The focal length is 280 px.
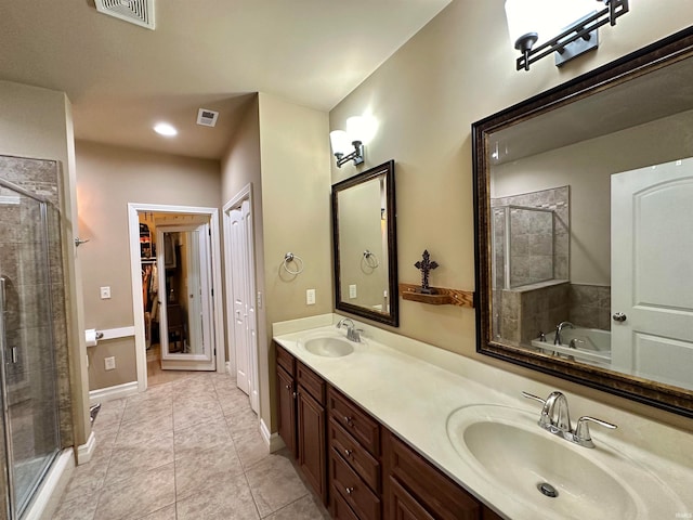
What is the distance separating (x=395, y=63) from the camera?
1766 millimetres

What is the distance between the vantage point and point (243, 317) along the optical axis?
9.82ft

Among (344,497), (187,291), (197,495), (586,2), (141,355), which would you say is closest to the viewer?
(586,2)

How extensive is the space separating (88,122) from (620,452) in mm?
4013

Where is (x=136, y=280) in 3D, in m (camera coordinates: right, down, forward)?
(-2.35, 0.22, 3.18)

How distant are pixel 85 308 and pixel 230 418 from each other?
192 cm

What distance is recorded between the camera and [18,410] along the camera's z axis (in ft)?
5.66

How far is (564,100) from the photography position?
1033 millimetres

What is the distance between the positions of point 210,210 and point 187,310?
1.46 m

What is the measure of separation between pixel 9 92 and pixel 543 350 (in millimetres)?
3500

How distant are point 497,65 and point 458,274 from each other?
0.96m

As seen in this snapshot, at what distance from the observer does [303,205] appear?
7.65 ft

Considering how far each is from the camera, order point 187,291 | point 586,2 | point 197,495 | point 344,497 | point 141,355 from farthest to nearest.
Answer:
1. point 187,291
2. point 141,355
3. point 197,495
4. point 344,497
5. point 586,2

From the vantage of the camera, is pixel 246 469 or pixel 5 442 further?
pixel 246 469

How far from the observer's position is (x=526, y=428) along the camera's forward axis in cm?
102

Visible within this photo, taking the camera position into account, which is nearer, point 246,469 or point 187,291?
point 246,469

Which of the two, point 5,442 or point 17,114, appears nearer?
point 5,442

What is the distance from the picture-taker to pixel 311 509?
5.55 ft

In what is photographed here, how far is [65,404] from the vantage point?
83.0 inches

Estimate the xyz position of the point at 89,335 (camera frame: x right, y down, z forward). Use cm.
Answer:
(-255, 75, 281)

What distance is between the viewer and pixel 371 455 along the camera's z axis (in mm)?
1186

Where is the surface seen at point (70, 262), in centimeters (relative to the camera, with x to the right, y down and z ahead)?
(-207, 2, 213)

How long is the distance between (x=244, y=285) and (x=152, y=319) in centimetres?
309
